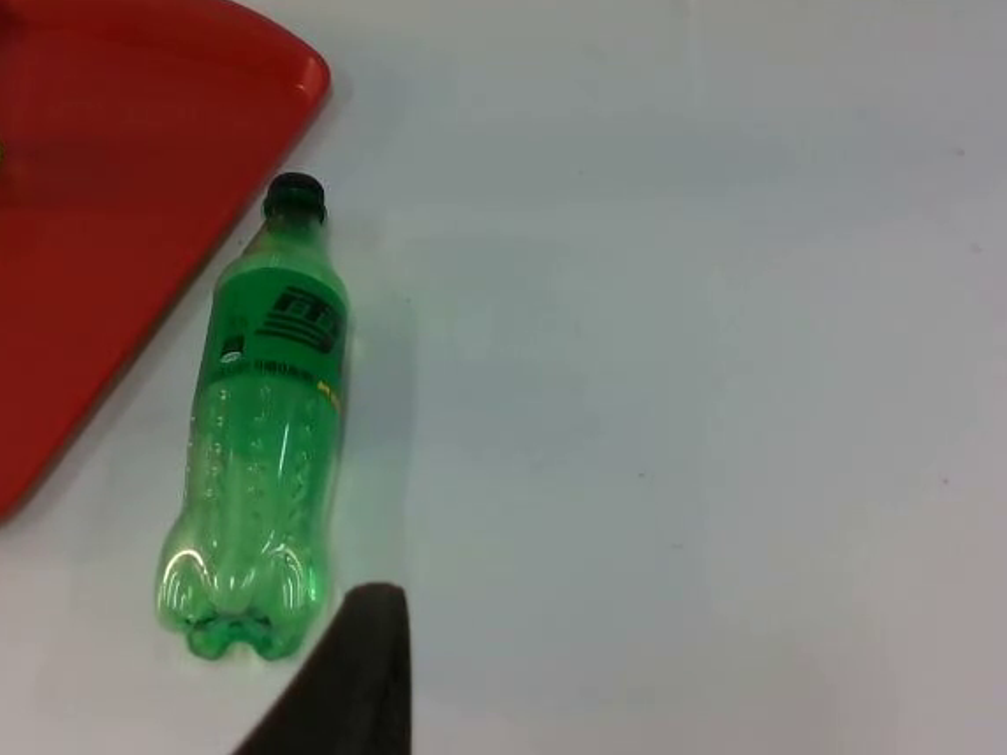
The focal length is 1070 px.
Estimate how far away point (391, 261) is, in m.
0.552
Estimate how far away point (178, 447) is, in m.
0.482
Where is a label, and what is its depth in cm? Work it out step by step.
Location: (279, 322)
Opposite edges: (210, 322), (344, 345)
Size in pixels = √((344 − 210)² + (345 − 322)²) = 136 px
Physical size ≈ 5.8 cm
Distance = focal length × physical size ÷ size in pixels = 1070 × 5.8 ÷ 136 = 45.6 cm
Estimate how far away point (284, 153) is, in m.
0.605
